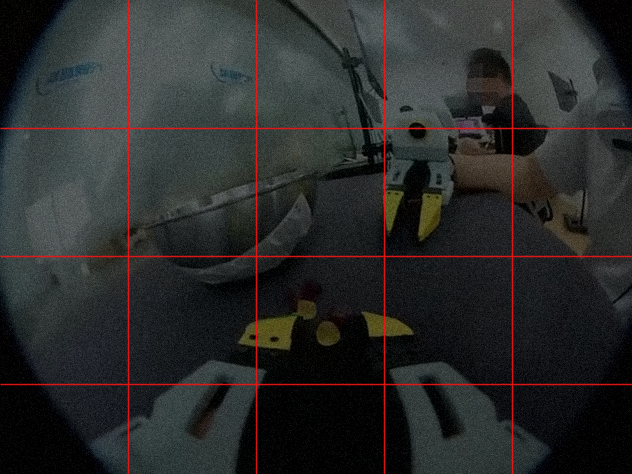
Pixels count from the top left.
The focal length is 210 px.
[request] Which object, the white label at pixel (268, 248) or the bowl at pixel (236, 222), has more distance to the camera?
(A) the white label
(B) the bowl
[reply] A
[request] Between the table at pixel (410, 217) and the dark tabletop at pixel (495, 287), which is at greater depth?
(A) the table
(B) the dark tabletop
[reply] A
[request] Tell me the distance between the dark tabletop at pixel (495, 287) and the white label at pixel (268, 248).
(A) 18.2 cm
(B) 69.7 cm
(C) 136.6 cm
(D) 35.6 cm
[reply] A
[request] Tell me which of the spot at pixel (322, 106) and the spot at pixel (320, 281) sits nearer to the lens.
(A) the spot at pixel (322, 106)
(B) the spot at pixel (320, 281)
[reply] B
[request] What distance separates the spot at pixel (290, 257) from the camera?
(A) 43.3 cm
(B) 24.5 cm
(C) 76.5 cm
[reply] B
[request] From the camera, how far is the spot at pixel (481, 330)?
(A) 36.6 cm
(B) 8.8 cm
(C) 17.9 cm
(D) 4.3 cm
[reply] B
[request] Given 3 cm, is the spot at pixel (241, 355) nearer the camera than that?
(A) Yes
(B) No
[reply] B
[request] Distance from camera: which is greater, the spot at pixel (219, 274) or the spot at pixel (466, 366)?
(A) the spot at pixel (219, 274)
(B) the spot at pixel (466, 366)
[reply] A
